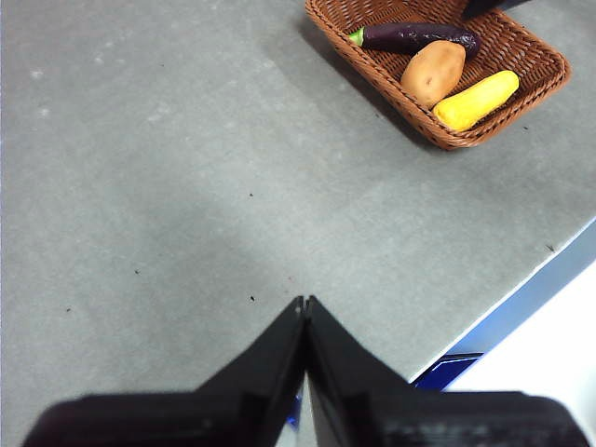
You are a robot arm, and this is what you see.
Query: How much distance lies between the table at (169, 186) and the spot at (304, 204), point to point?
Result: Approximately 156 mm.
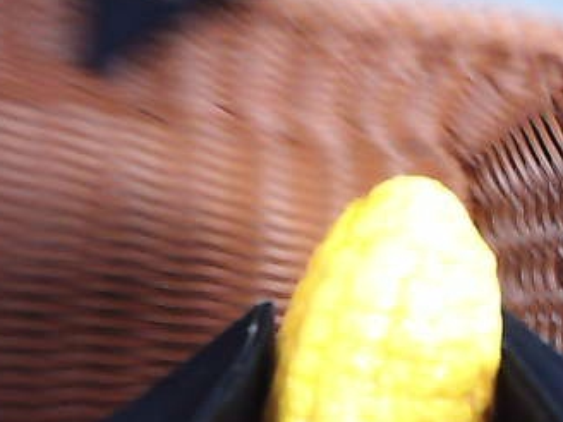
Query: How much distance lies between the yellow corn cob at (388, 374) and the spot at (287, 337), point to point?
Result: Approximately 19 mm.
